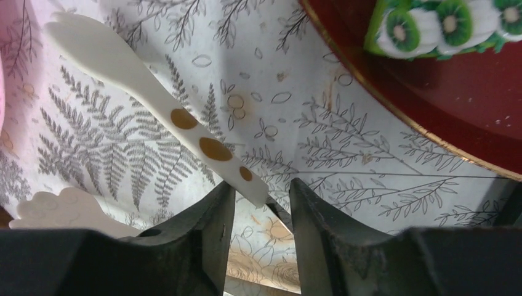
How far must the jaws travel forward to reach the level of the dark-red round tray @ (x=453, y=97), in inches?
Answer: 0.3
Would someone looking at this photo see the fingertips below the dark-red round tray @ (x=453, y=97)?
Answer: yes
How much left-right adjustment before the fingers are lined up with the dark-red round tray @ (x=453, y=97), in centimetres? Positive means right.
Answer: 8.3
